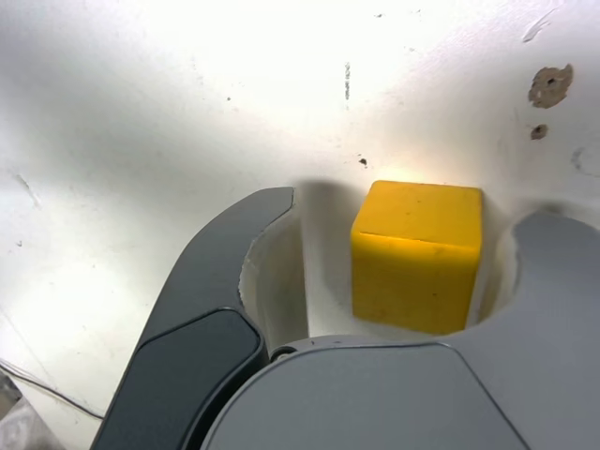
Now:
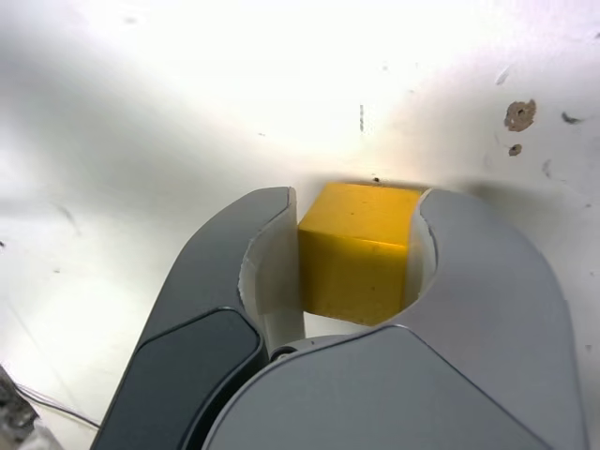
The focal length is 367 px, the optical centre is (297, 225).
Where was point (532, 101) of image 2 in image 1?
[568, 67]
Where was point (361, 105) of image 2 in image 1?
[347, 65]
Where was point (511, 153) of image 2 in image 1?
[533, 136]
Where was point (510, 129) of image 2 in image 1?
[535, 105]
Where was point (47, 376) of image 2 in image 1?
[21, 351]
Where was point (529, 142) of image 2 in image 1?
[557, 123]
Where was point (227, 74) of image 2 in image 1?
[187, 21]
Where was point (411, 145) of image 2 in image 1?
[407, 121]
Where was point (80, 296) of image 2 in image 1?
[45, 273]
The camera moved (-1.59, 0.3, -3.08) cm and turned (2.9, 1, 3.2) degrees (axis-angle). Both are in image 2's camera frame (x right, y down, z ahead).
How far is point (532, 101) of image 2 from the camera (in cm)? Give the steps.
In image 1: (568, 67)
Lens distortion: small
Corrected for the turn = (568, 67) rotated by (-2.9, -1, -3.2) degrees = (544, 76)
Shift in y = 76 − 101 = -25 px
Pixels from centre = 76 − 225 = -149 px
Depth = (focal length × move down − pixels from centre × move ahead) ÷ shift = (367 × 0.3 − (-149) × (-3.08)) ÷ (-25) = (110.1 − 458.92) ÷ (-25) = -348.82 ÷ (-25) = 14.0 cm
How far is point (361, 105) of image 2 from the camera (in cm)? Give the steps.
In image 1: (347, 65)
Lens distortion: small
Corrected for the turn = (347, 65) rotated by (-2.9, -1, -3.2) degrees = (331, 85)
Shift in x = 331 − 361 = -30 px
Pixels from centre = 331 − 297 = 34 px
Depth = (focal length × move right − pixels from centre × move ahead) ÷ shift = (367 × (-1.59) − 34 × (-3.08)) ÷ (-30) = (-583.53 − (-104.72)) ÷ (-30) = -478.81 ÷ (-30) = 16.0 cm
